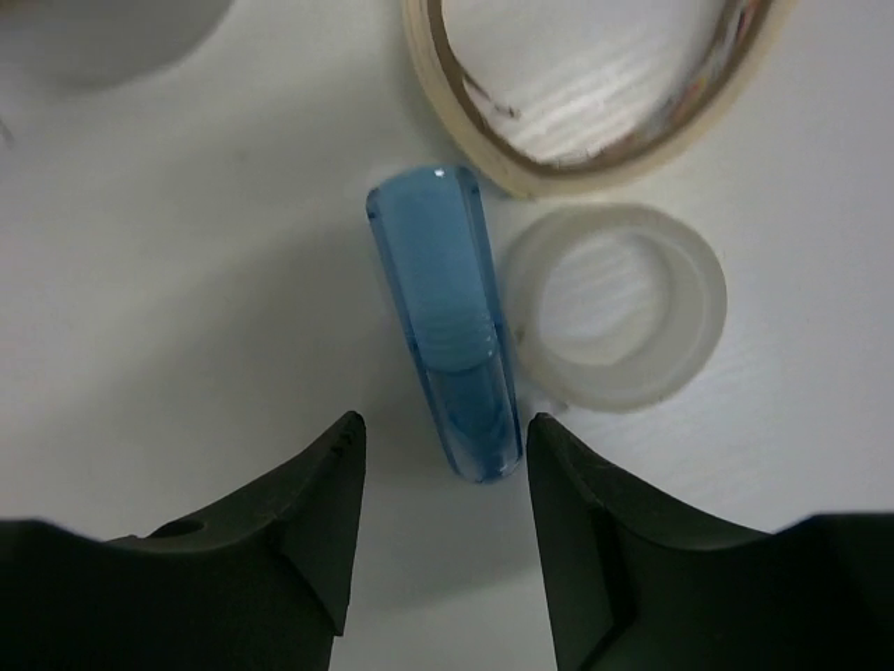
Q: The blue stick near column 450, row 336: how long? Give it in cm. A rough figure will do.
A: I'd say 8 cm.
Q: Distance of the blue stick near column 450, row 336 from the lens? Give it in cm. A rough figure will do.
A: It's roughly 14 cm from the lens.
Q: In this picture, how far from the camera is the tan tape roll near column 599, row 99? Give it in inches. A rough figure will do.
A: I'd estimate 5 in.
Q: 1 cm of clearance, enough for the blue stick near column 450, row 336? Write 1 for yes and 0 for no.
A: 0
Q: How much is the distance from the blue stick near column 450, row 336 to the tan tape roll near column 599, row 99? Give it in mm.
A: Somewhere around 68 mm.
